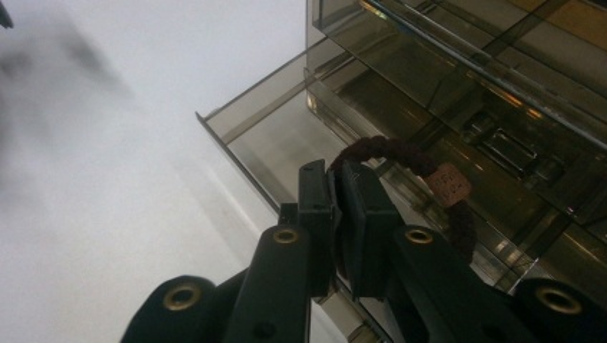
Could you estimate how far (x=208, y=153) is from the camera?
0.21m

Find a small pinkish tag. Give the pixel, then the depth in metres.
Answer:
[450,185], 0.093 metres

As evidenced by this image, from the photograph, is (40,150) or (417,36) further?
(40,150)

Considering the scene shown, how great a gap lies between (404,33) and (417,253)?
0.322 feet

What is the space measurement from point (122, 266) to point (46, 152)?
11.0 cm

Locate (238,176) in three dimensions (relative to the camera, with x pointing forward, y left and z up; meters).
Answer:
(0.205, 0.043, -0.004)

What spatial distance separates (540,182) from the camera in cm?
10.5

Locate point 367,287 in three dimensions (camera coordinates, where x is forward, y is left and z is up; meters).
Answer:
(0.077, -0.016, -0.029)

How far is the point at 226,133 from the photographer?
0.17 m

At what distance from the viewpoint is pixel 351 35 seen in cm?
15.2

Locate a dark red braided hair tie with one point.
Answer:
(400, 153)

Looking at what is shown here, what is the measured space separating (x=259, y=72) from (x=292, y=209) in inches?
7.39

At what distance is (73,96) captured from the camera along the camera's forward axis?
0.793 feet

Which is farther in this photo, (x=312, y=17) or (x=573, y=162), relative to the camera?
(x=312, y=17)

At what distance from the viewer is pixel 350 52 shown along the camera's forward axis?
0.16 meters

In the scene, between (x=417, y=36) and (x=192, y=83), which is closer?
(x=417, y=36)

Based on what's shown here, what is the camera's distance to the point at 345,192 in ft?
0.29

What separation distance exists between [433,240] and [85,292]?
189mm

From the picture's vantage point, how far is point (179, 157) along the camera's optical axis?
213 millimetres
